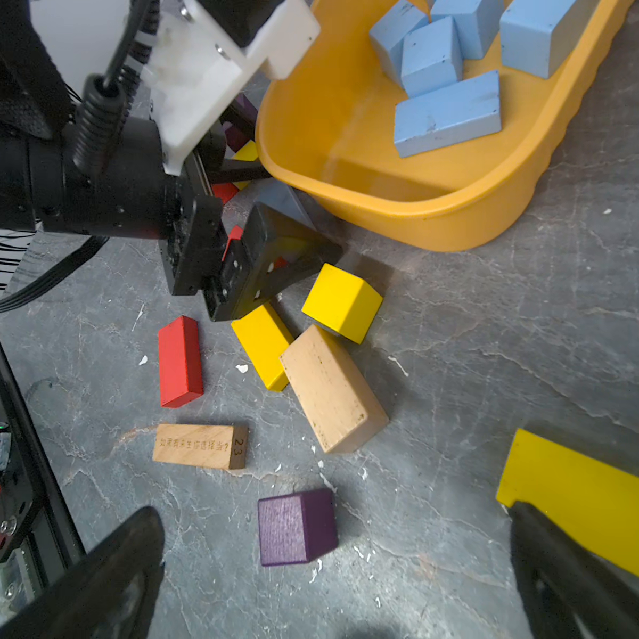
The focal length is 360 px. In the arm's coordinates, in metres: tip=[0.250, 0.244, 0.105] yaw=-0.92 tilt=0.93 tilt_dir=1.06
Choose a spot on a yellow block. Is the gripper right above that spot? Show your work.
Yellow block: pixel (638, 524)
Going straight down, the gripper lands at: (428, 495)
Gap right in the image ≈ 0.078 m
Gap up in the image ≈ -0.005 m
Image right, in the arm's axes = (cos(yaw), sin(yaw)) = (cos(-0.92), sin(-0.92)) = (0.606, -0.796)
Image up, in the arm's axes = (-sin(yaw), cos(yaw)) = (0.796, 0.606)
Move = gap right × image right + gap up × image up = 0.078 × (0.606, -0.796) + (-0.005) × (0.796, 0.606) = (0.043, -0.065) m
Target = tip + move = (0.250, 0.244) + (0.043, -0.065) = (0.293, 0.179) m
Distance to move = √(0.043² + (-0.065)²) = 0.078 m
Lined up (within 0.02 m)? 0.078 ≥ 0.02, so no
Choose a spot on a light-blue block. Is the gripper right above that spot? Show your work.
Light-blue block: pixel (453, 114)
Going straight down, the gripper lands at: (428, 495)
Gap right in the image ≈ 0.037 m
Gap up in the image ≈ 0.191 m
Image right, in the arm's axes = (cos(yaw), sin(yaw)) = (cos(-0.92), sin(-0.92)) = (0.606, -0.796)
Image up, in the arm's axes = (-sin(yaw), cos(yaw)) = (0.796, 0.606)
Move = gap right × image right + gap up × image up = 0.037 × (0.606, -0.796) + 0.191 × (0.796, 0.606) = (0.174, 0.086) m
Target = tip + move = (0.250, 0.244) + (0.174, 0.086) = (0.424, 0.330) m
Distance to move = √(0.174² + 0.086²) = 0.194 m
Lined up (within 0.02 m)? 0.194 ≥ 0.02, so no
